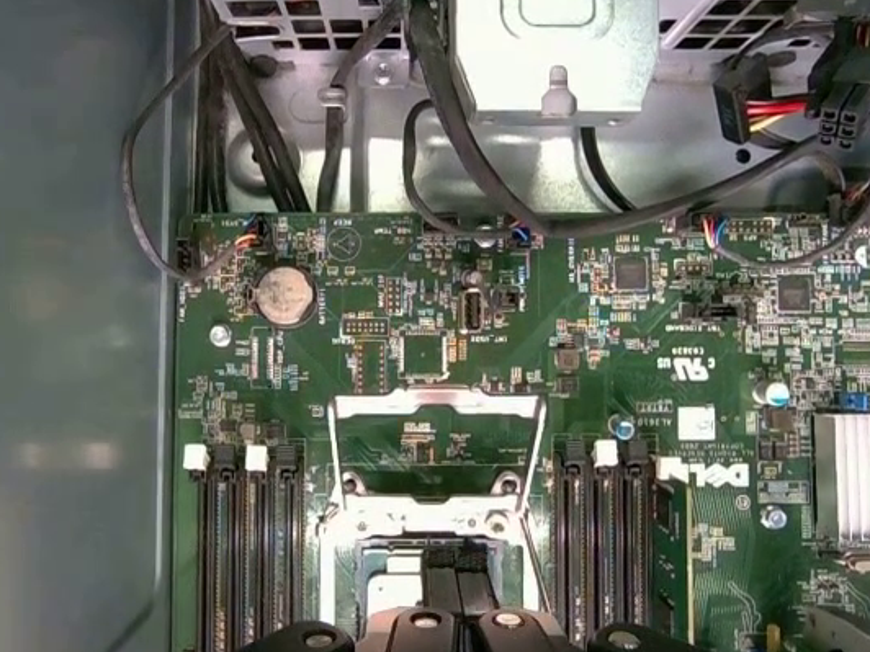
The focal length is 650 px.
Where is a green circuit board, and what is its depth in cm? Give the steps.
Pixel: (340, 319)
Edges: (175, 443), (816, 443)
Apparent size = 816 - 175 = 641 px
Real size ≈ 22.6 cm
Distance = focal length × real size / apparent size = 650 × 22.6 / 641 = 22.9 cm
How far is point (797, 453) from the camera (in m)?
0.23
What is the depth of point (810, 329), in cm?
22.8
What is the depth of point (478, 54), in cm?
15.1
